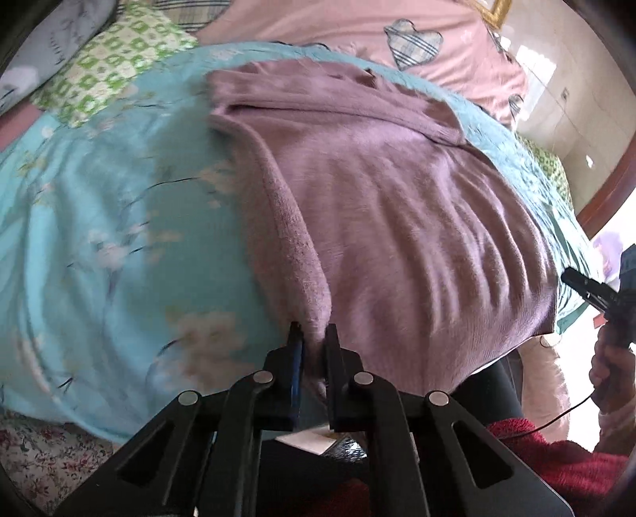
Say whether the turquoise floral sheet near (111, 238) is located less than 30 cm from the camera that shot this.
yes
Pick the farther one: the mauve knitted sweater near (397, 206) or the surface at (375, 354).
The mauve knitted sweater near (397, 206) is further away.
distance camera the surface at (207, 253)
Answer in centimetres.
It's roughly 16.5 cm from the lens.
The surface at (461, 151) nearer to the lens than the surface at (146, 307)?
no
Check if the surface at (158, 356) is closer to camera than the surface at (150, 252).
yes
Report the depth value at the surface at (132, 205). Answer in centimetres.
It's about 16.2 cm away.
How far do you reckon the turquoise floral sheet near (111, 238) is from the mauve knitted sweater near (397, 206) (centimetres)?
roughly 25.3 cm
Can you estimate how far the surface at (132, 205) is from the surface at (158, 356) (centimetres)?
Approximately 12.7 cm.
